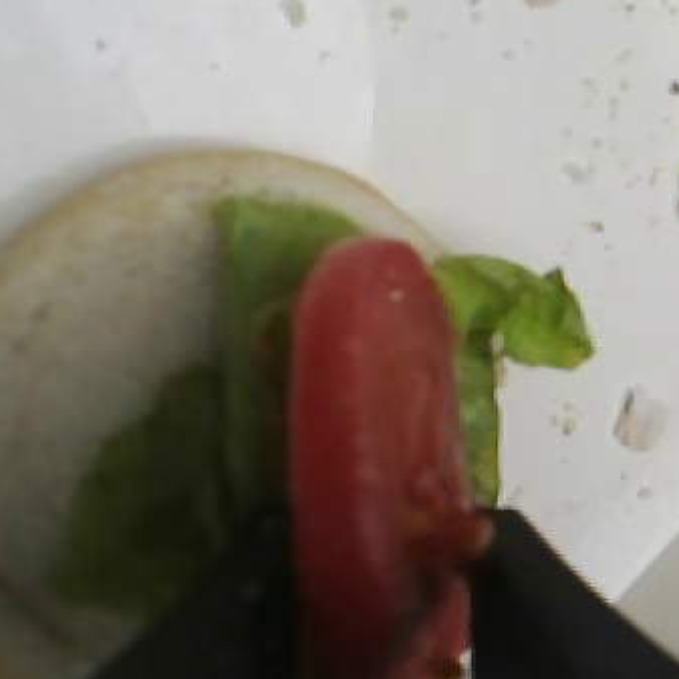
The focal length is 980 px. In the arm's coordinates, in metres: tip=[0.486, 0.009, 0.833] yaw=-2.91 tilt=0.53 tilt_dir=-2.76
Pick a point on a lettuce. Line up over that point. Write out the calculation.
Lettuce: pixel (188, 500)
Where the gripper would land: (250, 463)
Offset right in the image ≈ -0.016 m
Offset up in the image ≈ 0.003 m
Image right, in the arm's axes = (cos(yaw), sin(yaw)) = (cos(-2.91), sin(-2.91)) = (-0.973, -0.230)
Image up, in the arm's axes = (-sin(yaw), cos(yaw)) = (0.230, -0.973)
Move = offset right · image right + offset up · image up = -0.016 · (-0.973, -0.230) + 0.003 · (0.230, -0.973) = (0.016, 0.001) m
Goal = tip + move = (0.486, 0.009) + (0.016, 0.001) = (0.502, 0.010) m
Distance to move = √(0.016² + 0.001²) = 0.016 m
Lined up before moving (within 0.02 m)? 0.016 < 0.02, so yes
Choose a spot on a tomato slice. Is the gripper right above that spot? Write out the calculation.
Tomato slice: pixel (375, 500)
Where the gripper would land: (250, 463)
Offset right in the image ≈ -0.011 m, after correcting for the viewing angle (in raw pixels, the point is right of the landing spot)
Offset up in the image ≈ 0.019 m, after correcting for the viewing angle (in raw pixels, the point is below the landing spot)
Image right, in the arm's axes = (cos(yaw), sin(yaw)) = (cos(-2.91), sin(-2.91)) = (-0.973, -0.230)
Image up, in the arm's axes = (-sin(yaw), cos(yaw)) = (0.230, -0.973)
Move = offset right · image right + offset up · image up = -0.011 · (-0.973, -0.230) + 0.019 · (0.230, -0.973) = (0.015, -0.016) m
Goal = tip + move = (0.486, 0.009) + (0.015, -0.016) = (0.501, -0.007) m
Distance to move = √(0.015² + (-0.016)²) = 0.022 m
Lined up (within 0.02 m)? 0.022 ≥ 0.02, so no
